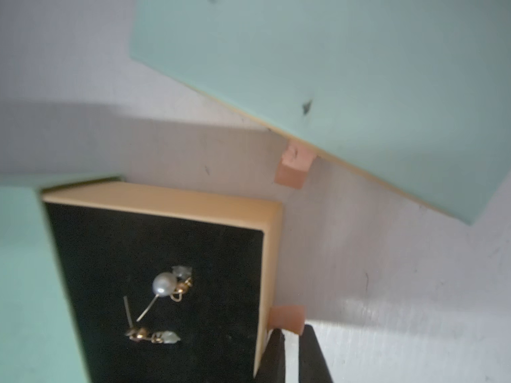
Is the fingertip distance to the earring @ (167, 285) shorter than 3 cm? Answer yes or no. No
